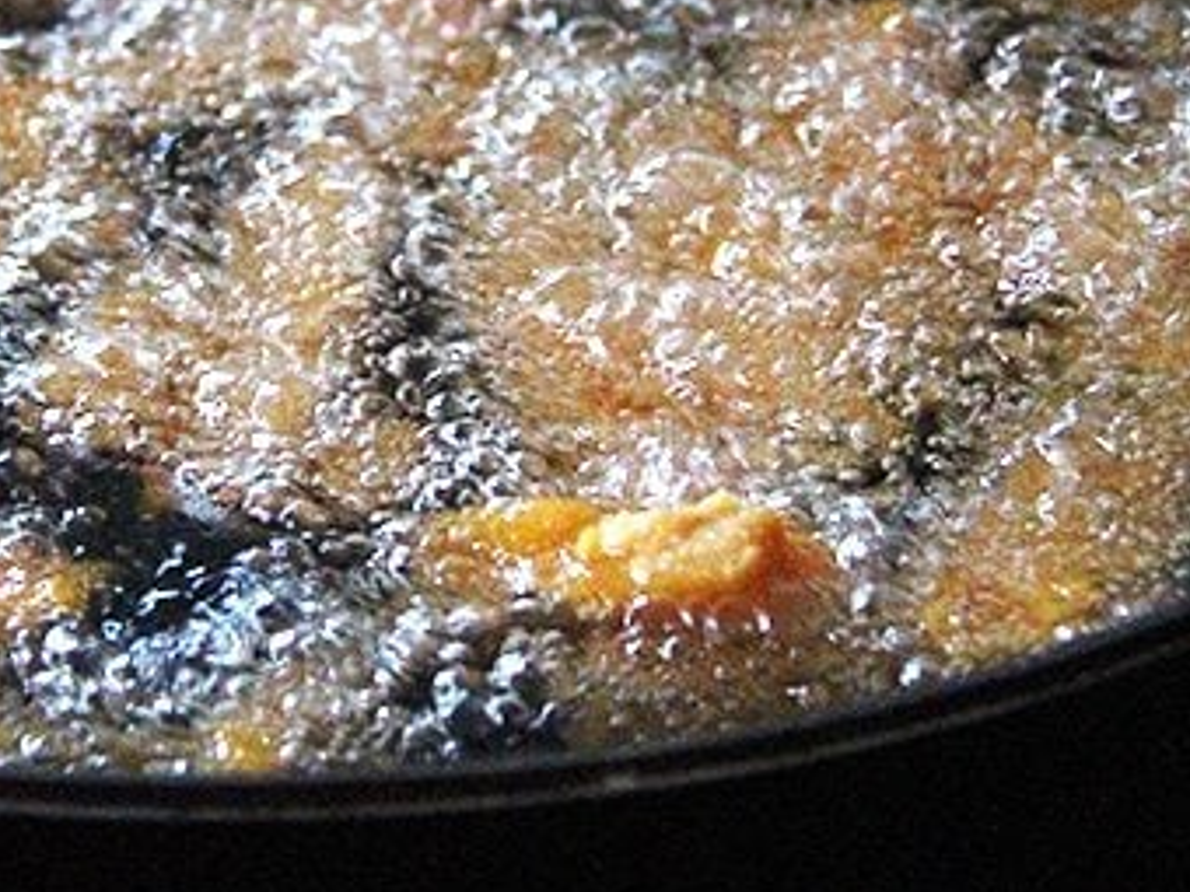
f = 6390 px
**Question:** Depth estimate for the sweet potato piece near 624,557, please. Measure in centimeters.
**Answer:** about 85.0 centimeters

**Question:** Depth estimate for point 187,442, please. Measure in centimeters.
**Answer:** about 88.6 centimeters

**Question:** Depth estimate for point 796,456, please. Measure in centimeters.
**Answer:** about 88.1 centimeters

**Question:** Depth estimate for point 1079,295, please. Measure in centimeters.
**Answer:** about 91.6 centimeters

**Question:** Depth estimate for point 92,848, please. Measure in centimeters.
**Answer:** about 75.3 centimeters

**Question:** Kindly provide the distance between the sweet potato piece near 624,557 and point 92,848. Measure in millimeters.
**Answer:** about 122 millimeters

